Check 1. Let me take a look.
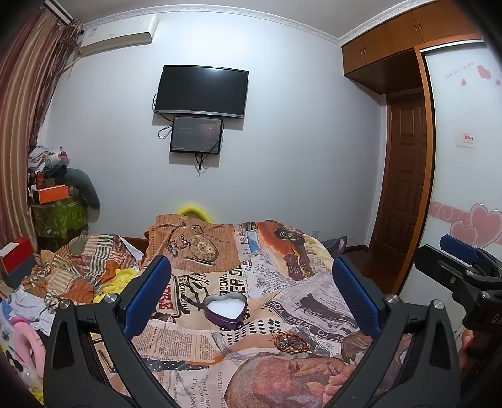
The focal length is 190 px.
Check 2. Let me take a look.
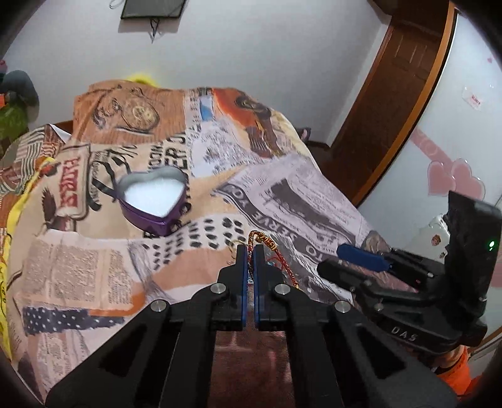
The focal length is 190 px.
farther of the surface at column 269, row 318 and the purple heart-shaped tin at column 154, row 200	the purple heart-shaped tin at column 154, row 200
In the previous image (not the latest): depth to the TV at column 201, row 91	4.3ft
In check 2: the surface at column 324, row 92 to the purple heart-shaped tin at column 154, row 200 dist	6.6ft
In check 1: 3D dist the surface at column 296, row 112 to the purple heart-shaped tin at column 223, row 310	5.5ft
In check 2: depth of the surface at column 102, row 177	0.8ft
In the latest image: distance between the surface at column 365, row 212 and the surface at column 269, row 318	4.6ft
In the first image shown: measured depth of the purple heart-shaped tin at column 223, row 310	1.3ft
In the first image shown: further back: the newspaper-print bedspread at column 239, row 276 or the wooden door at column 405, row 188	the wooden door
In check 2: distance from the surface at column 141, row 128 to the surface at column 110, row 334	1.7ft
